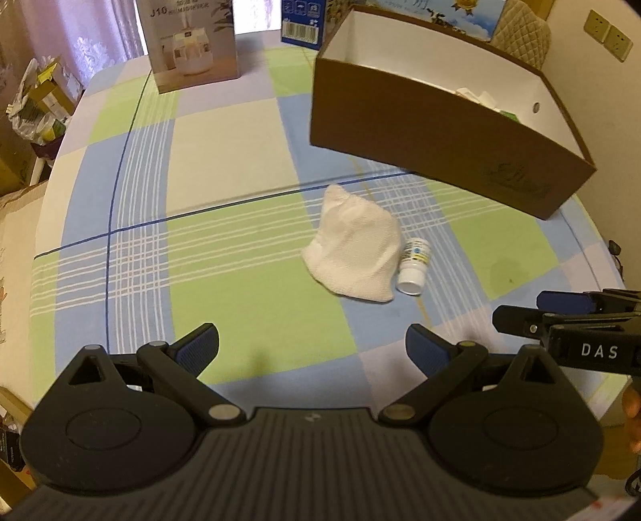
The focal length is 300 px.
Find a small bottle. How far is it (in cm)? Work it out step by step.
Pixel: (415, 257)
Edges: (408, 294), (418, 237)
Apparent span = √((418 − 408)² + (294 − 237)²) = 58 px
Actual span ≈ 5.2 cm
Depth = focal length × actual span ÷ apparent span = 300 × 5.2 ÷ 58 = 26.9 cm
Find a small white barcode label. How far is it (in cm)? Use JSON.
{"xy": [297, 31], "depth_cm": 43.8}
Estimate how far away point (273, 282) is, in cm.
26.0
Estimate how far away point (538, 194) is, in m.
0.286
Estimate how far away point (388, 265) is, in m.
0.242
